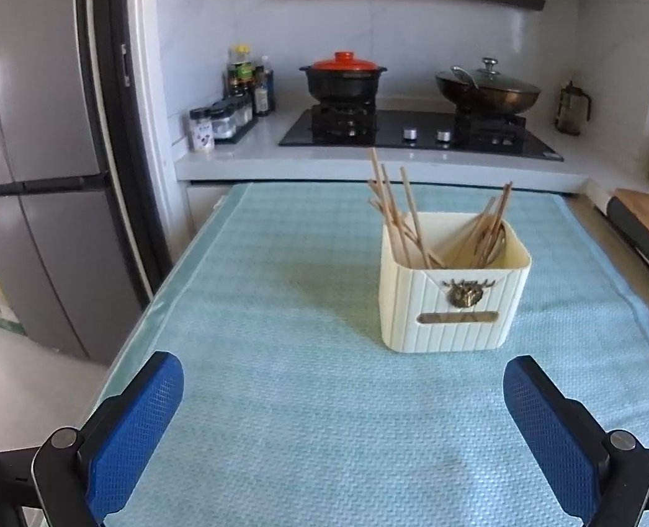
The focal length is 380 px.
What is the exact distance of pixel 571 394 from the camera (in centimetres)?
36.1

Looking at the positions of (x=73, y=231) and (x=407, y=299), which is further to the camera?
(x=73, y=231)

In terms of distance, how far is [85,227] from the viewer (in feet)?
3.071

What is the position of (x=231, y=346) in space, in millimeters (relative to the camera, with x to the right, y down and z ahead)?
(-116, 104, 461)

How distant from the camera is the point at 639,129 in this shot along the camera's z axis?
0.750m

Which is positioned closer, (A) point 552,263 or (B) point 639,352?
(B) point 639,352

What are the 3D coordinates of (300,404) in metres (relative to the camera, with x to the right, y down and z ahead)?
(-0.026, 0.150, 0.389)

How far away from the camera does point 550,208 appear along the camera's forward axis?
734 mm

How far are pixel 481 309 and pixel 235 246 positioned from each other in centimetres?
42.2

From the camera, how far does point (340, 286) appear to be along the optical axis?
0.553 metres

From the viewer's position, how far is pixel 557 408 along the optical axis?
0.248 feet

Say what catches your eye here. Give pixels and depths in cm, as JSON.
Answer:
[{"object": "fridge", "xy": [26, 160], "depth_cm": 84.3}]

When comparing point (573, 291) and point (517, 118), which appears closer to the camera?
point (573, 291)

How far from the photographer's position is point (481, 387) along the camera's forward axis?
383mm

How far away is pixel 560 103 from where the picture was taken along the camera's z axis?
43.11 inches

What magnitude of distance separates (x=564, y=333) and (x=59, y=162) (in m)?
1.174

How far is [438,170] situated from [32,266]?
1343 millimetres

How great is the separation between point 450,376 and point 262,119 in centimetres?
103.0
